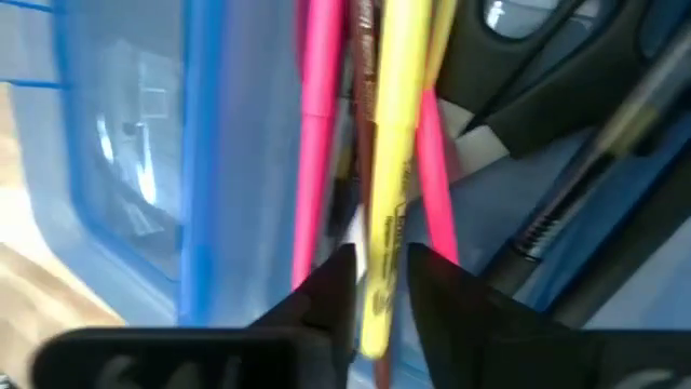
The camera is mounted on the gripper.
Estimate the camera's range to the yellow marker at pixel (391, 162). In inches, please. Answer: Approx. 3.5 inches.
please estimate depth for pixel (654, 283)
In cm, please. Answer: Approx. 9.2 centimeters.
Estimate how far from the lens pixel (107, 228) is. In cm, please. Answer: Approx. 19.8 centimeters.
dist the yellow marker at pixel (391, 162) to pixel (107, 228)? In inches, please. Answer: Approx. 7.3 inches.
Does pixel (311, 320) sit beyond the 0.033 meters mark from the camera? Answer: Yes.
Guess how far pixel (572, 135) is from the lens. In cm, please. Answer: Approx. 9.3 centimeters.
